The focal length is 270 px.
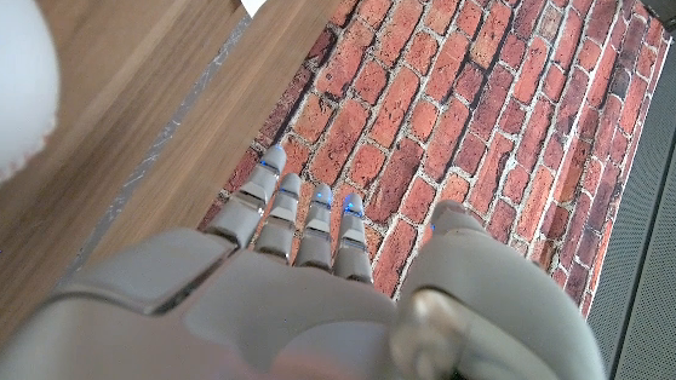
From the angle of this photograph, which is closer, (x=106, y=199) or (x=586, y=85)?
(x=106, y=199)

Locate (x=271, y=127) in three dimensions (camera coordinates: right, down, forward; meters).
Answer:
(-0.128, -0.112, 0.541)

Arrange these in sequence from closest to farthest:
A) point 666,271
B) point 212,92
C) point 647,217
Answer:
point 212,92, point 666,271, point 647,217

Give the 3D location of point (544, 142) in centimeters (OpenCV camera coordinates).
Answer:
(52.7, -11.2, 66.8)

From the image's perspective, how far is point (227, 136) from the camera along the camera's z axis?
0.391 meters

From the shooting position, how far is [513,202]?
2.060ft

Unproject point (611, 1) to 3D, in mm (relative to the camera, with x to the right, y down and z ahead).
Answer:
(801, -508, 779)

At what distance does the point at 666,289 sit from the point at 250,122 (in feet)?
5.467

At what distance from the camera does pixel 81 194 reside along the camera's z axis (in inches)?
7.70

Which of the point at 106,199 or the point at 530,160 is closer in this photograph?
the point at 106,199

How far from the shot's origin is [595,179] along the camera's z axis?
0.681m

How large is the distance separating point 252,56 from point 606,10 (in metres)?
1.038

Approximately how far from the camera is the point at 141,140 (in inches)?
8.83

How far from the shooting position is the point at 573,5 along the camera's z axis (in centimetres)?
74.8

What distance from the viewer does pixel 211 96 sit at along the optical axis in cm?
29.2

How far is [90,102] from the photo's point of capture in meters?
0.165

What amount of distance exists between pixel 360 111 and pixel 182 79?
0.397 meters

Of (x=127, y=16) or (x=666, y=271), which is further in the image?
(x=666, y=271)

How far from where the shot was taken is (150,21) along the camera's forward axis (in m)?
0.176

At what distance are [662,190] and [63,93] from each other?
193.6cm

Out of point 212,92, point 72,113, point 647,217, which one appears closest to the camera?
point 72,113

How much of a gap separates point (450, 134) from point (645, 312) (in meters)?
1.247

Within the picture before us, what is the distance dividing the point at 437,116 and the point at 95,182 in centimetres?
59.7
